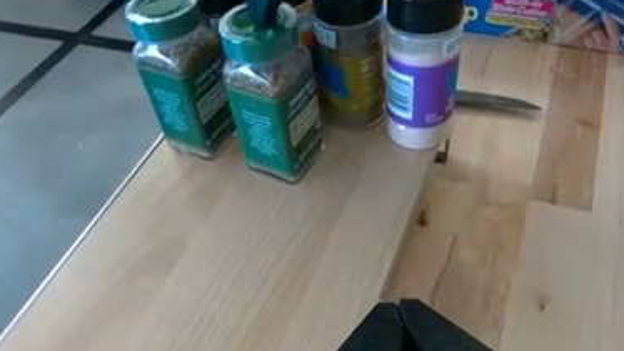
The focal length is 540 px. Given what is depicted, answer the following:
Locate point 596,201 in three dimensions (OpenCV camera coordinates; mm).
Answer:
(207, 19, 381)

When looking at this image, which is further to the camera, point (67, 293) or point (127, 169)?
point (127, 169)

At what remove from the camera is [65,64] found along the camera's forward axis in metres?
2.15

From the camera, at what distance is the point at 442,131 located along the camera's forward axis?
367 mm

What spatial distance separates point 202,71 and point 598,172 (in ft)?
0.97

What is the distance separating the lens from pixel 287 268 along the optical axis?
31.9 centimetres

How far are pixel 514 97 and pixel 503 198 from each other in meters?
0.12

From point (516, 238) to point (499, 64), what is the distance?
20.3cm

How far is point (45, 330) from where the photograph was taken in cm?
31.0

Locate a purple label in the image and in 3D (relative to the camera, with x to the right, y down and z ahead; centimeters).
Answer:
(422, 54), at (6.5, -7.0, 32.1)

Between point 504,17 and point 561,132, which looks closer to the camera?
point 561,132

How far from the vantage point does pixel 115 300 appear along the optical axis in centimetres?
31.9

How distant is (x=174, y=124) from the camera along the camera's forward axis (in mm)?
379

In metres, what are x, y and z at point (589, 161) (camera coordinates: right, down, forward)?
(0.215, -0.011, 0.408)

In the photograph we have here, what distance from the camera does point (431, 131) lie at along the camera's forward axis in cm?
36.2

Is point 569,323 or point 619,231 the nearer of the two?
point 569,323

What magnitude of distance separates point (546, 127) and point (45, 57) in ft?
7.13

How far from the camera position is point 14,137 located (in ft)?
6.12
